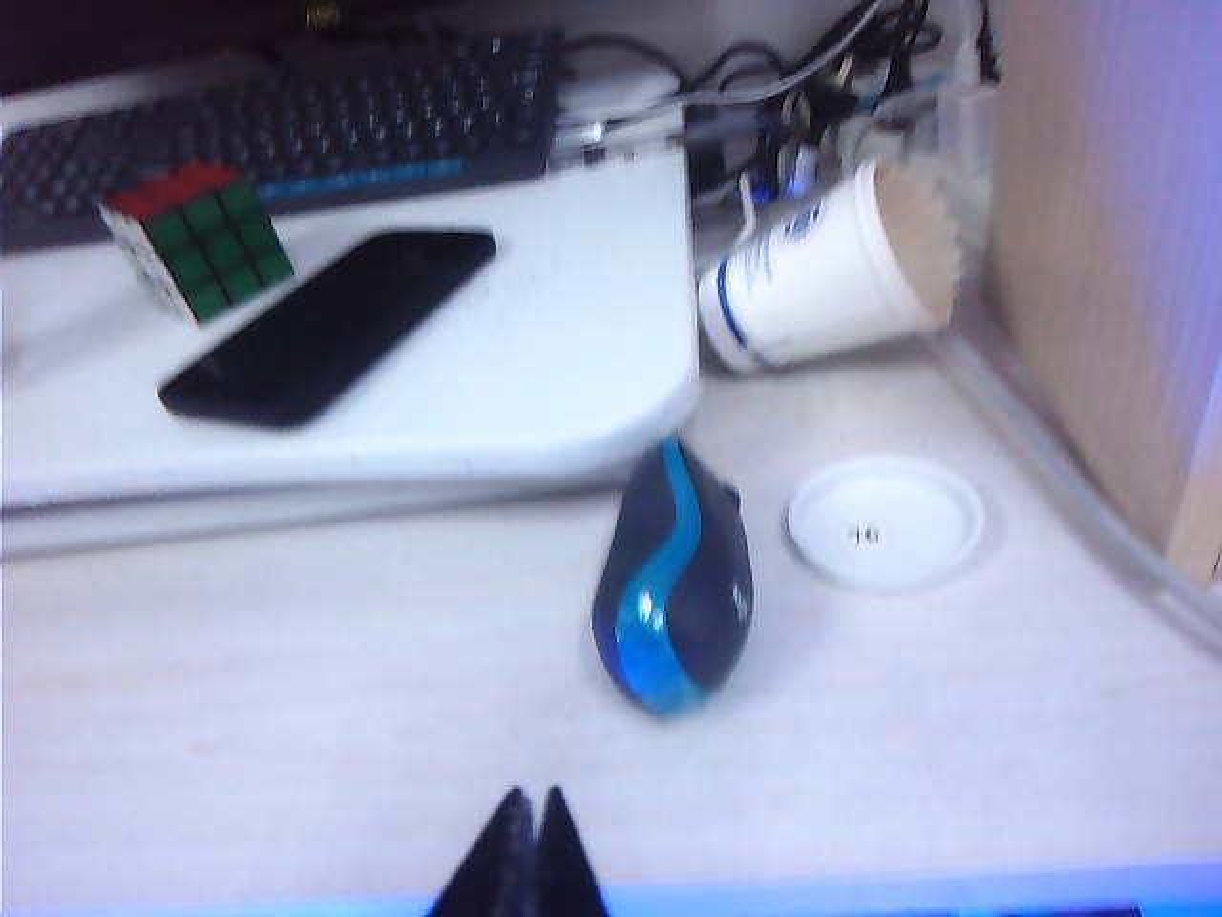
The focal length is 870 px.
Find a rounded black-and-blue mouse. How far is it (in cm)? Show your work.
Location: (673, 577)
Opposite edges: (644, 711), (711, 472)
Span in the image = √((711 - 644)² + (711 - 472)²) = 248 px
True span ≈ 7.8 cm
Distance = focal length · true span / span in the image = 870 · 7.8 / 248 = 27.4 cm
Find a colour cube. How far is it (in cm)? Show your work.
Location: (193, 241)
Opposite edges: (163, 176), (232, 306)
Span in the image = √((232 - 163)² + (306 - 176)²) = 147 px
True span ≈ 7.2 cm
Distance = focal length · true span / span in the image = 870 · 7.2 / 147 = 42.6 cm
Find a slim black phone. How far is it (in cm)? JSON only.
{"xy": [329, 325], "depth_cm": 38.4}
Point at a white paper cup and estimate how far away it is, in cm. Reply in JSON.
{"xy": [831, 268], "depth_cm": 34.5}
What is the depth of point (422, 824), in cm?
26.1
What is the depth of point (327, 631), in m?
0.332
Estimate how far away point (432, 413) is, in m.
0.333
